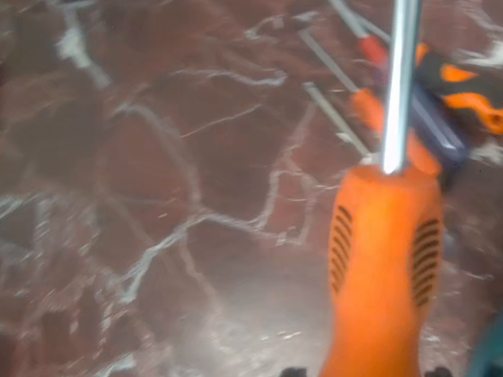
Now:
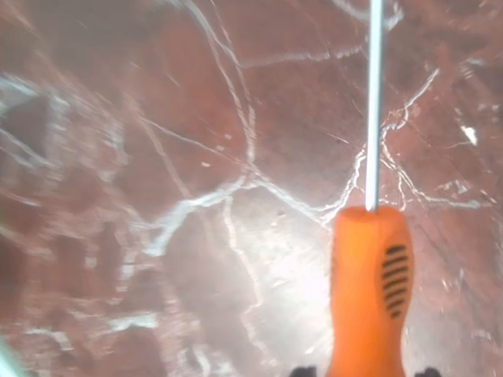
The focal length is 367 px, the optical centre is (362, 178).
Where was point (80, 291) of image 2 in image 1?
[65, 357]
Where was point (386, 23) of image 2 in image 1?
[275, 83]
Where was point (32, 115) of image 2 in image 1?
[21, 220]
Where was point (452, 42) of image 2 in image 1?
[319, 83]
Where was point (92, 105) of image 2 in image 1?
[69, 199]
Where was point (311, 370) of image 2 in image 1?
on the gripper
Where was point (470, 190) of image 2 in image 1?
hidden
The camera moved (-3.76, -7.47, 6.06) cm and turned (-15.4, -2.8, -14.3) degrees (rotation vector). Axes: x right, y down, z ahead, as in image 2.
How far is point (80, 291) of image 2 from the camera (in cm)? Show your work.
Match in image 1: (65, 357)
Lens distortion: small, but non-square pixels can throw off triangulation
Depth ~ 22.6 cm
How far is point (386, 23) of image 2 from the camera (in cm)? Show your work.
Match in image 1: (275, 83)
Lens distortion: small, but non-square pixels can throw off triangulation
Depth ~ 18.4 cm
